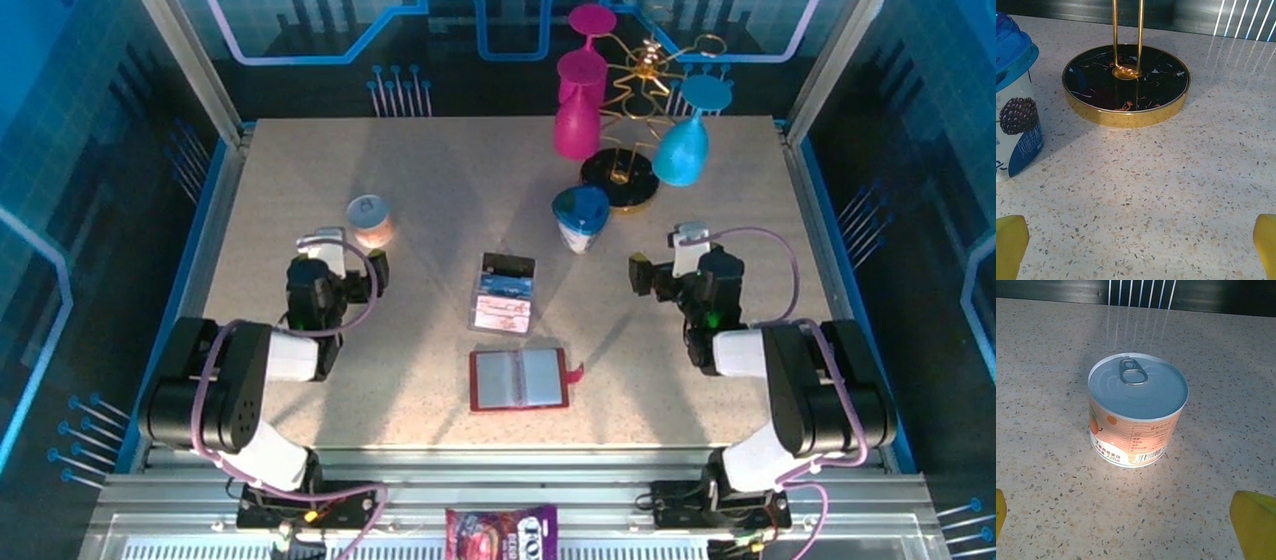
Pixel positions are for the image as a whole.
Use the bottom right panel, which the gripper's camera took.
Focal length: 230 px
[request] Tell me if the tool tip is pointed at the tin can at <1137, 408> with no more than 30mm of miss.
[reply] yes
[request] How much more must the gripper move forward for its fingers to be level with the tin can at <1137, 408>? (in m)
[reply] About 0.075m.
